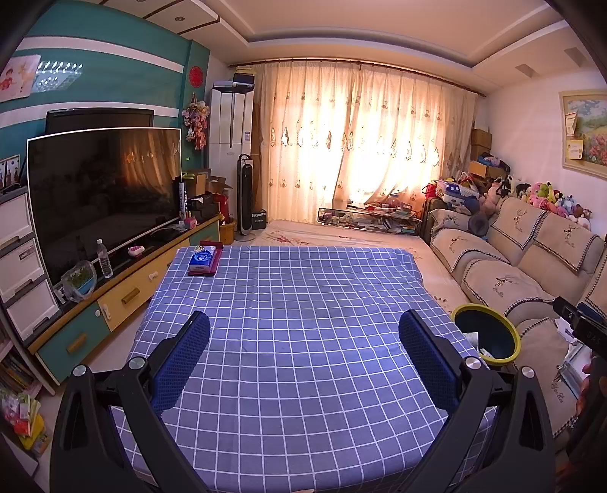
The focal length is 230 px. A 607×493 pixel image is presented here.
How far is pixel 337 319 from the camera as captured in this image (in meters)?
0.415

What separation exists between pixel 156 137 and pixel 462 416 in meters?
2.098

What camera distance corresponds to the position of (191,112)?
1949 millimetres

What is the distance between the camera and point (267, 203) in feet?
10.078

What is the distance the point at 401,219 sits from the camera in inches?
102.88

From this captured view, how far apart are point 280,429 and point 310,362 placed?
0.120m

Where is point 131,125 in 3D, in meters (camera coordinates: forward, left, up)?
(1.234, 1.293, 0.952)

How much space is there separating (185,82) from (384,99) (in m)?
2.332

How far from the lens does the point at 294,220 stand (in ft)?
9.952

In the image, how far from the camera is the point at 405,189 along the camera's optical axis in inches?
108.94

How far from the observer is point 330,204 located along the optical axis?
2.984 metres

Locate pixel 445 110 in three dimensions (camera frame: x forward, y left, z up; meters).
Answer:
(2.201, -1.864, 1.815)

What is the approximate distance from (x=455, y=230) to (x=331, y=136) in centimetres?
182.4

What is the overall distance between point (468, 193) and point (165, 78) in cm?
335.5

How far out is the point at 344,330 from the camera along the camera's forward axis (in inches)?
15.37

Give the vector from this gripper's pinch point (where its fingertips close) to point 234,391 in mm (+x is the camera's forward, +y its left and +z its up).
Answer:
(129, 89, -153)

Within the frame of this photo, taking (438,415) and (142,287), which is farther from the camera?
(142,287)

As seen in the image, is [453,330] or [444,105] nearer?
[453,330]

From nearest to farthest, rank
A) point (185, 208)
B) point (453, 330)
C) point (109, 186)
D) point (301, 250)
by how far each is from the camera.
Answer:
point (453, 330) < point (301, 250) < point (109, 186) < point (185, 208)

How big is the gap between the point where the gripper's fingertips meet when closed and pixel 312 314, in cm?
30.7

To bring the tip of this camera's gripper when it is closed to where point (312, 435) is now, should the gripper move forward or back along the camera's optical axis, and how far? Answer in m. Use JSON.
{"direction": "forward", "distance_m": 0.080}

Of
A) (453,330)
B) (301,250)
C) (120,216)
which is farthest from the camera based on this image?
(120,216)

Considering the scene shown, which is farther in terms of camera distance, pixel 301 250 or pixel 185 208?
pixel 185 208

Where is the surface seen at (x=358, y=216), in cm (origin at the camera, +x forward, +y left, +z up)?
(275.6, -68.7, 41.1)

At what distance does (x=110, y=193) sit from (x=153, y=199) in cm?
47.1

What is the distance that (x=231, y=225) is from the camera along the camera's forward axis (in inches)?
96.78

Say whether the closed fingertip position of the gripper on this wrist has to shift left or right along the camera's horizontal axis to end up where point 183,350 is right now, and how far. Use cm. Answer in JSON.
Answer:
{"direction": "left", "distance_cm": 4.8}
